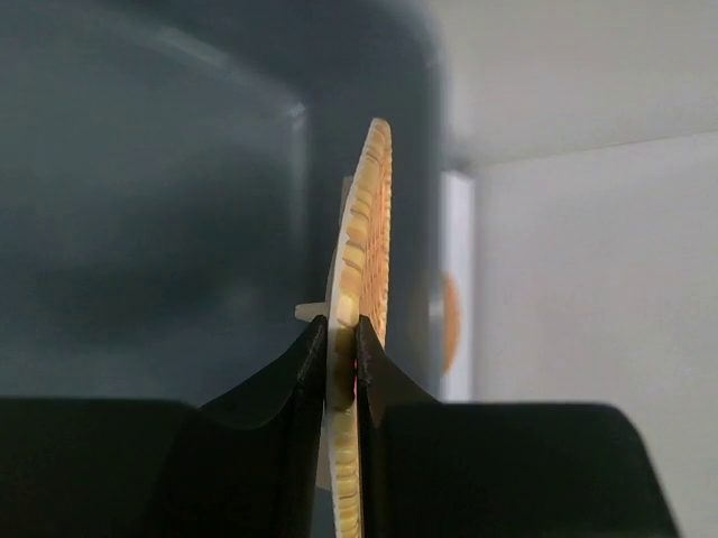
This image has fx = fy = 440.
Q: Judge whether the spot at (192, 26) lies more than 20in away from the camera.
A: no
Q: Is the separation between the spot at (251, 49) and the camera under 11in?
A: no
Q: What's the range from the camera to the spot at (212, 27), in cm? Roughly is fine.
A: It's 32cm away.
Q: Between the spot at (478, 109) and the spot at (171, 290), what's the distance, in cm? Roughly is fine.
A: That's roughly 43cm.
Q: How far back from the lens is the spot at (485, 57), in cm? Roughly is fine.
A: Looks like 43cm.
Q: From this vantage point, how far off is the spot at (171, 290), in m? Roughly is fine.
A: Roughly 0.32m.
